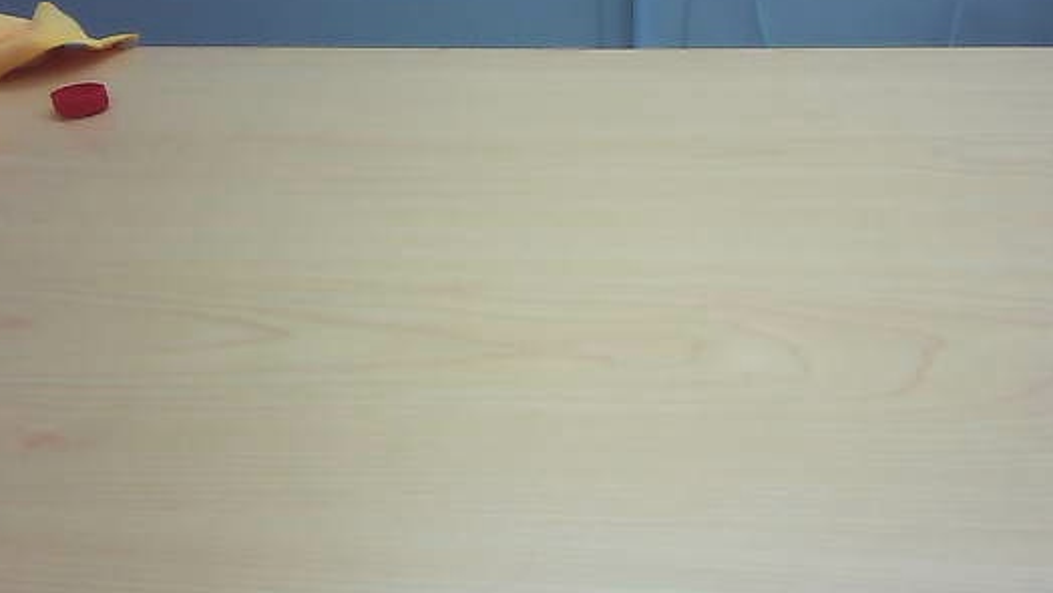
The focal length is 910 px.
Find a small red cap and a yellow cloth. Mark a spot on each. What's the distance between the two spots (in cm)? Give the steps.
Small red cap: pixel (77, 99), depth ≈ 60.1 cm
Yellow cloth: pixel (7, 43), depth ≈ 65.4 cm
Gap across the image ≈ 9.8 cm
Depth gap = 65.4 - 60.1 = 5.3 cm
Straight-line distance = √(gap across the image² + depth gap²) = √(9.8² + 5.3²) = 11.1 cm
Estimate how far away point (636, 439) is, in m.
0.325
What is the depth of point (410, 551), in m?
0.284
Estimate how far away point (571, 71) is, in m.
0.653
